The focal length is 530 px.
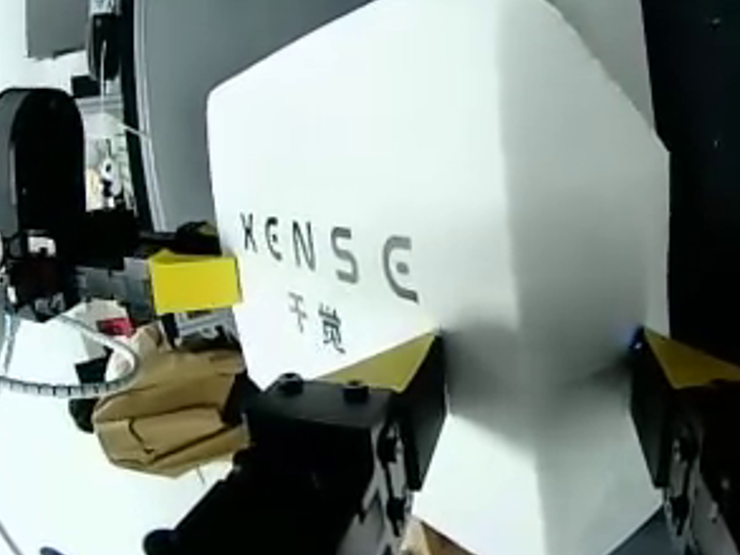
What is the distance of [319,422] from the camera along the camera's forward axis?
0.266 feet

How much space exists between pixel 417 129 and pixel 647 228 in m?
0.052

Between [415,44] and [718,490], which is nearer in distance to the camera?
[718,490]

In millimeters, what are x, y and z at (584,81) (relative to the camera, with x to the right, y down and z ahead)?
(38, -35, 86)

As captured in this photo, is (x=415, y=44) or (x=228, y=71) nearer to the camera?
(x=415, y=44)

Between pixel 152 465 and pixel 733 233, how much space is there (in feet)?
8.205

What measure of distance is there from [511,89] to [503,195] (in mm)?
19

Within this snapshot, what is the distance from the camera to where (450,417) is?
0.126m

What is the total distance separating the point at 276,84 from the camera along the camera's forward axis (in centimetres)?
16.7

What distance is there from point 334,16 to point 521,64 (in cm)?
13.6

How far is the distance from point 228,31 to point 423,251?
0.273 meters

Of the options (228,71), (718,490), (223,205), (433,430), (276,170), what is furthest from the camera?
(228,71)

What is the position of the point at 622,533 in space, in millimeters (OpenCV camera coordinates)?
(60, 73, 121)

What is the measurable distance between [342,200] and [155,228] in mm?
1312

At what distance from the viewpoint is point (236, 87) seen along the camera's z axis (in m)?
0.204

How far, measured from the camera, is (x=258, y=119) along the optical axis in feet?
0.610

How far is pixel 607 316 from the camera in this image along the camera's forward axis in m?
0.100

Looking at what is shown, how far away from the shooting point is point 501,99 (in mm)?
88

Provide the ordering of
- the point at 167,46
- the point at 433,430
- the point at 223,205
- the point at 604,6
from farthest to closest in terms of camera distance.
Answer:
the point at 167,46
the point at 223,205
the point at 433,430
the point at 604,6

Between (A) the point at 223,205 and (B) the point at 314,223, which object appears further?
(A) the point at 223,205

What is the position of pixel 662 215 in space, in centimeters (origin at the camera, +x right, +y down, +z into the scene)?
(6.0, -1.1, 9.7)

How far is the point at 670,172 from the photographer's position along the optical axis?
0.322 feet

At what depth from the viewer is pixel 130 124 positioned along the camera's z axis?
4.038 ft
